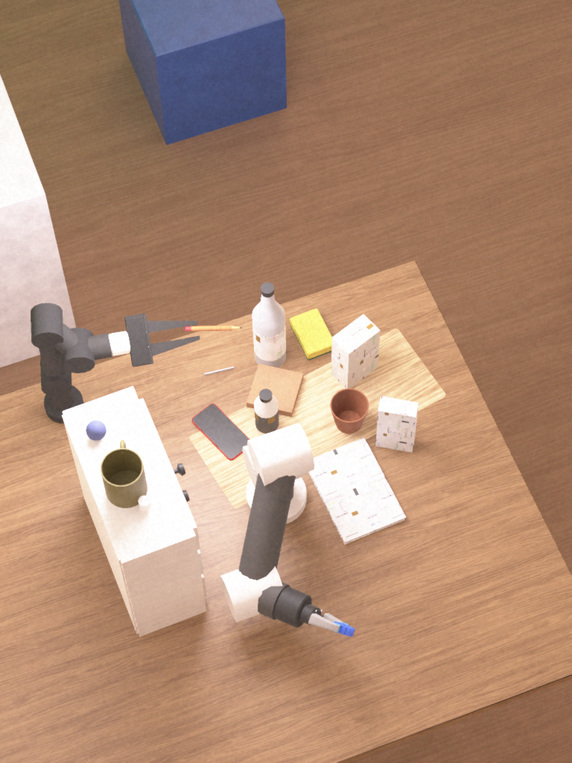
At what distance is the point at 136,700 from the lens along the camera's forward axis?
3.677m

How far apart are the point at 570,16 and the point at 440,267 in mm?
1110

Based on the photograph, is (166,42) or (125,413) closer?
(125,413)

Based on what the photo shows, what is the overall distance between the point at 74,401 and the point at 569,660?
4.183 ft

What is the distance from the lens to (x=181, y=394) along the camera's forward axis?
4.047 meters

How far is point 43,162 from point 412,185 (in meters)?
1.184

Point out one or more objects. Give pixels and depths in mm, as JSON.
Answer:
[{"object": "pen", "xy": [211, 328], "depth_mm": 3793}]

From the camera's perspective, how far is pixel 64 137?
18.137ft

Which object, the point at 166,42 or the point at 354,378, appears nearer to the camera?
the point at 354,378

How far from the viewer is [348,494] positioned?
12.785 ft

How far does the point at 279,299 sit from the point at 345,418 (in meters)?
1.265

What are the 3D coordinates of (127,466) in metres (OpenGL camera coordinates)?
(-0.322, -0.174, -3.480)

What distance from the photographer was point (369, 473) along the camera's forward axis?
392.2 cm

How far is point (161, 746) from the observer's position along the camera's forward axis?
3626 millimetres

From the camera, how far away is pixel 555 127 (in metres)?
5.522

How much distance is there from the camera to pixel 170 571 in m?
3.524

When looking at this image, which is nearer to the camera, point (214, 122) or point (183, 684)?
point (183, 684)

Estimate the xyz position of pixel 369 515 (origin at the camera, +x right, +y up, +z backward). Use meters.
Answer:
(0.190, -0.303, -3.870)
